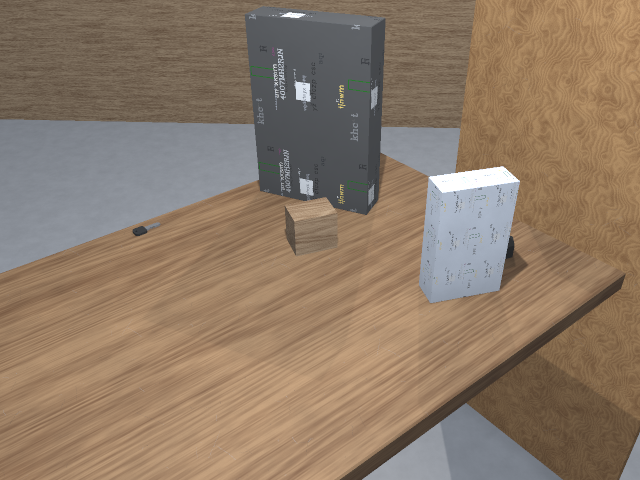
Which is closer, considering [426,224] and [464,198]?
[464,198]

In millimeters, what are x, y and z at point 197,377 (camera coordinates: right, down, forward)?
(-136, 152, 658)

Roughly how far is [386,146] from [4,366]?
2.652 m

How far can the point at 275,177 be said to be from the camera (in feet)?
3.199

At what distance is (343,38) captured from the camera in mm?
798

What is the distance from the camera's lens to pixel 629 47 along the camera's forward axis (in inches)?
39.14

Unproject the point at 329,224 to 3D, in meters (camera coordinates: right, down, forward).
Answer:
(0.013, -0.022, 0.835)

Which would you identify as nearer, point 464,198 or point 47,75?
point 464,198

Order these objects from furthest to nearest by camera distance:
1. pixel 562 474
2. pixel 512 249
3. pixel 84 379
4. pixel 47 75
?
pixel 47 75 > pixel 562 474 > pixel 512 249 > pixel 84 379

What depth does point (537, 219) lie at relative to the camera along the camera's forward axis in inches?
50.17

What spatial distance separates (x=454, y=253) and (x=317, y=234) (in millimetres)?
206

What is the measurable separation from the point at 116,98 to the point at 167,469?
3217mm

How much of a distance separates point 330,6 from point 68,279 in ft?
8.450

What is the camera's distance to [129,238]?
0.893 meters

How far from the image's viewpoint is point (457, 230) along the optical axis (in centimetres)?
69.9

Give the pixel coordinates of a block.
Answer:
[311, 226]

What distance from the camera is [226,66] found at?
3.259 metres

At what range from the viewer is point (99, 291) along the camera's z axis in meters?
0.789
